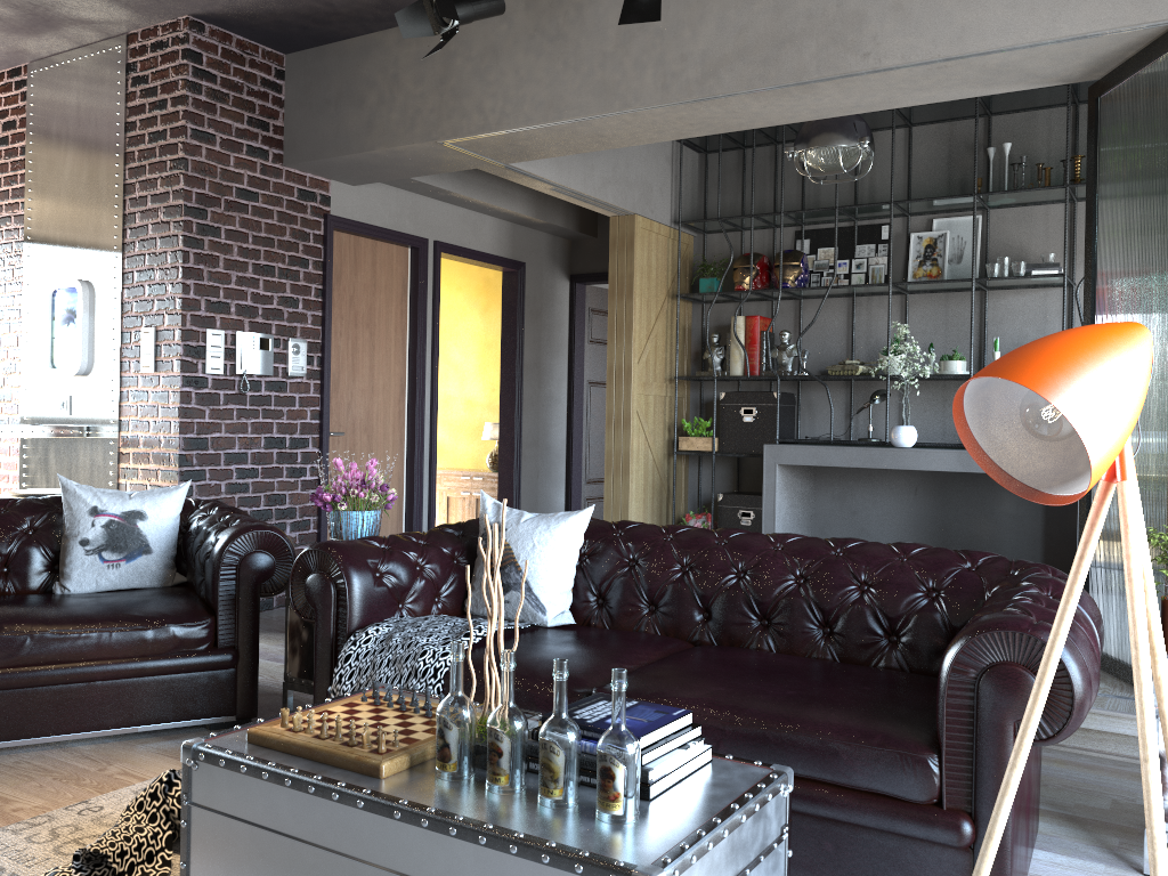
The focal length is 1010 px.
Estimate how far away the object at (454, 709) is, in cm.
216.7
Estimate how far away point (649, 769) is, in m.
2.224
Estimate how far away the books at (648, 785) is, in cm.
224.7
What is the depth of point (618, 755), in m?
1.914
